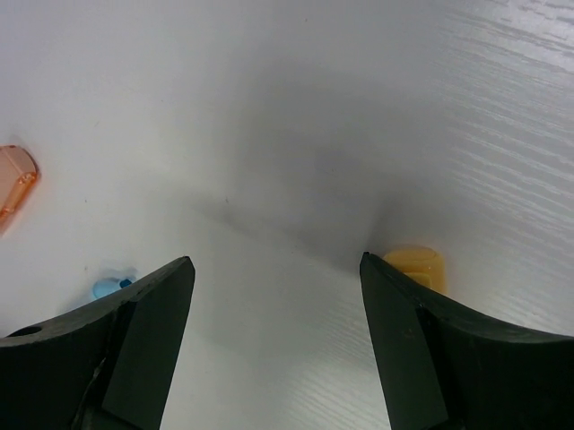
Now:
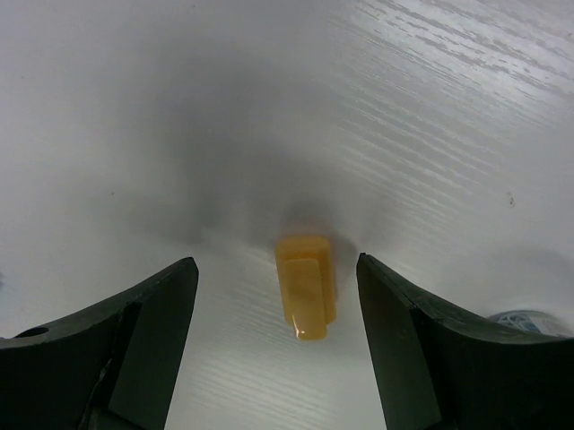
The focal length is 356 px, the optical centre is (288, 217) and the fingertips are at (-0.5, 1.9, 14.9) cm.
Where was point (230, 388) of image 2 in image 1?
[327, 407]
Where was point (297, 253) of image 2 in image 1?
[405, 266]
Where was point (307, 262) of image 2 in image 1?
[418, 276]
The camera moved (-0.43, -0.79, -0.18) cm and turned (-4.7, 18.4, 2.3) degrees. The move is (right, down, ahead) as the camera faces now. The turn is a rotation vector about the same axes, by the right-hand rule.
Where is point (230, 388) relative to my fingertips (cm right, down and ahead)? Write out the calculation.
Same point in image 1: (327, 407)
Lens distortion: small, but there's too little parallax to triangulate reliably
Estimated depth ≈ 19.0 cm
Right of the camera = (x - centre x) · depth / focal length = (230 - 288) · 19.0 / 356 = -3.1 cm
Down from the camera = (y - centre y) · depth / focal length = (388 - 217) · 19.0 / 356 = 9.1 cm
Offset = (right, down, depth) - fingertips = (-3.1, 9.1, 19.0) - (-0.5, 1.9, 14.9) = (-2.6, 7.2, 4.1) cm
Is that point where the fingertips would close? no
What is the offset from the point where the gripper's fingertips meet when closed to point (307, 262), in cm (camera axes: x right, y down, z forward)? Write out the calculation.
Same point in image 1: (418, 276)
Lens distortion: small
Corrected for the turn = (418, 276) rotated by (4.7, -18.4, -2.3) degrees = (299, 241)
Shift in y = 241 - 262 = -21 px
Pixels from centre = 241 - 217 = 24 px
Depth = (focal length · move down - pixels from centre · move ahead) / shift = (356 · (-0.79) - 24 · (-0.18)) / (-21) = (-281.24 - (-4.32)) / (-21) = -276.92 / (-21) = 13.2 cm
Right of the camera = (x - centre x) · depth / focal length = (307 - 288) · 13.2 / 356 = 0.7 cm
Down from the camera = (y - centre y) · depth / focal length = (262 - 217) · 13.2 / 356 = 1.7 cm
Offset = (right, down, depth) - fingertips = (0.7, 1.7, 13.2) - (-0.5, 1.9, 14.9) = (1.2, -0.2, -1.7) cm
Is that point where the fingertips would close? maybe
